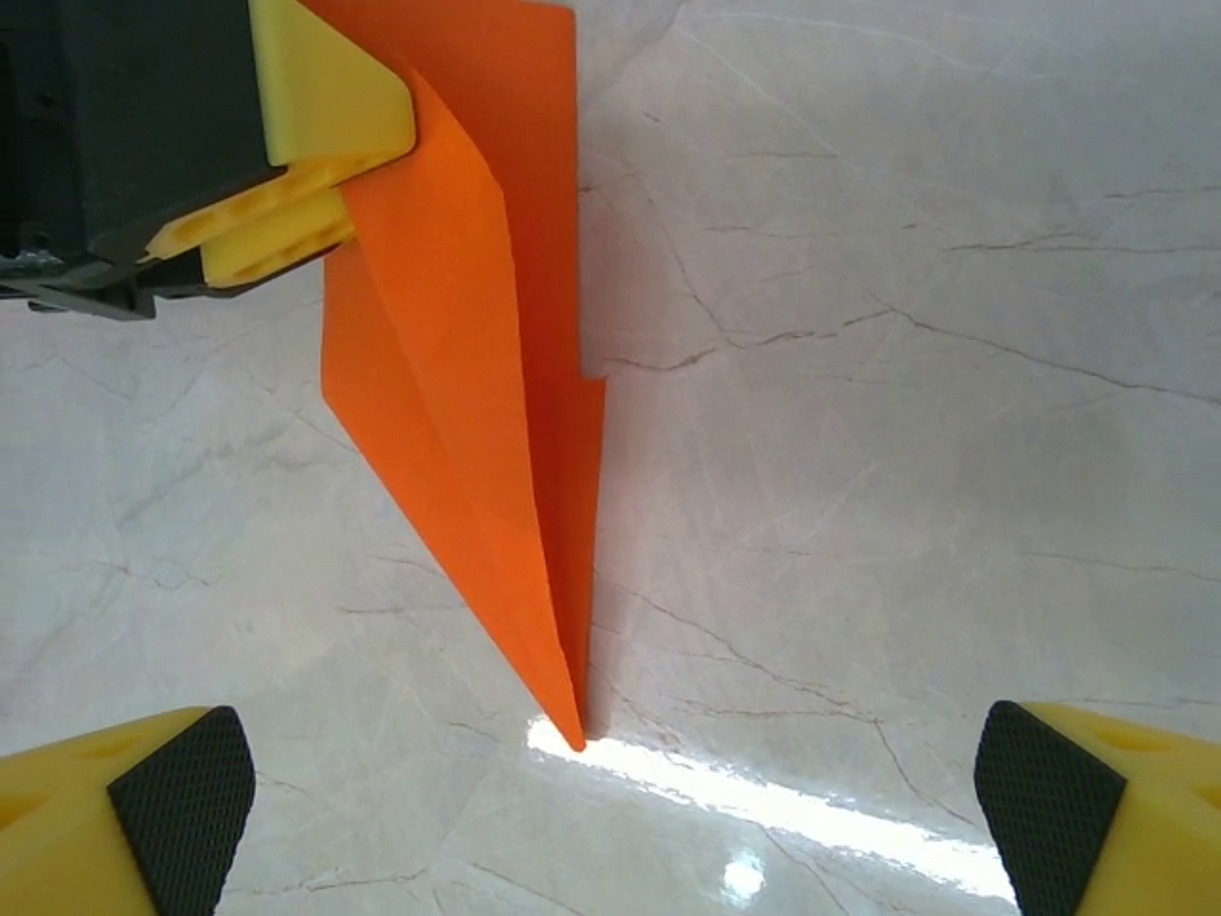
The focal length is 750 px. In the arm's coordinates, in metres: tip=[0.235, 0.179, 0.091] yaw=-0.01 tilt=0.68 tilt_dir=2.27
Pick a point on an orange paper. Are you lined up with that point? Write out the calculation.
Orange paper: at (455, 386)
Going straight down, the gripper lands at: (790, 630)
Error right in the image ≈ -0.069 m
Error up in the image ≈ 0.056 m
Image right, in the arm's axes = (cos(yaw), sin(yaw)) = (cos(-0.01), sin(-0.01)) = (1.000, -0.010)
Image up, in the arm's axes = (-sin(yaw), cos(yaw)) = (0.010, 1.000)
Move = error right * image right + error up * image up = -0.069 * (1.000, -0.010) + 0.056 * (0.010, 1.000) = (-0.068, 0.057) m
New position = tip + move = (0.235, 0.179) + (-0.068, 0.057) = (0.167, 0.236) m
Length of the move = sqrt((-0.068)^2 + 0.057^2) = 0.089 m
Lined up (within 0.02 m)? 0.089 >= 0.02, so no
